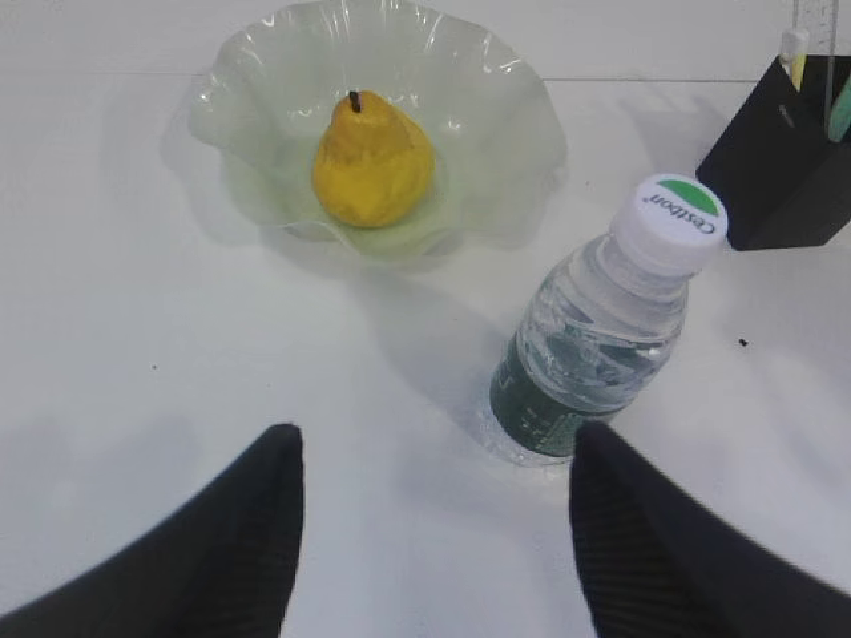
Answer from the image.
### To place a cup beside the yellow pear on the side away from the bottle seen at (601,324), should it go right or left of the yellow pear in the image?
left

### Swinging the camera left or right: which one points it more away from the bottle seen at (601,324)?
left

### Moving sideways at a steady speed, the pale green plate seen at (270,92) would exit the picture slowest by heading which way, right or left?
right

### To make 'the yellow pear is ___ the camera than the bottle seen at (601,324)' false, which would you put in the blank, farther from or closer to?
closer to

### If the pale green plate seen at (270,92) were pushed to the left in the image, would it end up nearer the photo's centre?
no

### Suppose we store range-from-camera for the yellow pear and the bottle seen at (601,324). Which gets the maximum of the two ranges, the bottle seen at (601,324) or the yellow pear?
the yellow pear

